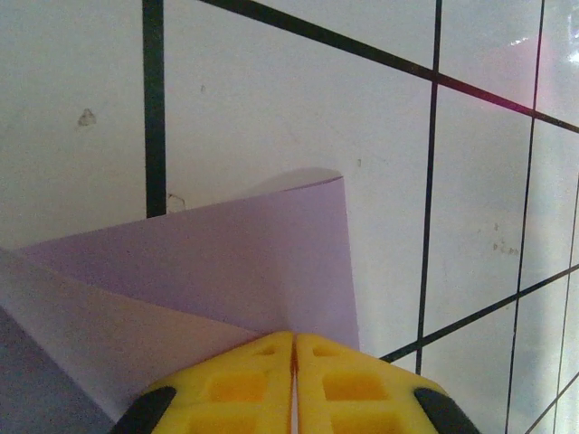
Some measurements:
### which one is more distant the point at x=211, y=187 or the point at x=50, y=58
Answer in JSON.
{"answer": "point at x=211, y=187"}

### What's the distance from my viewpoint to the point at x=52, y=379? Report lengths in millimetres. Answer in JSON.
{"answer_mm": 63}

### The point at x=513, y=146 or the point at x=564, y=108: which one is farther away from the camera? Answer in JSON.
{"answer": "point at x=564, y=108"}

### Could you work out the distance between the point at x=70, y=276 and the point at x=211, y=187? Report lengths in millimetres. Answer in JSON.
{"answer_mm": 32}

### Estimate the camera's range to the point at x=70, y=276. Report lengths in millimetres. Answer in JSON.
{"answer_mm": 63}

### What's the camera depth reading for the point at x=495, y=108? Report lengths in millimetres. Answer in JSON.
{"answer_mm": 161}

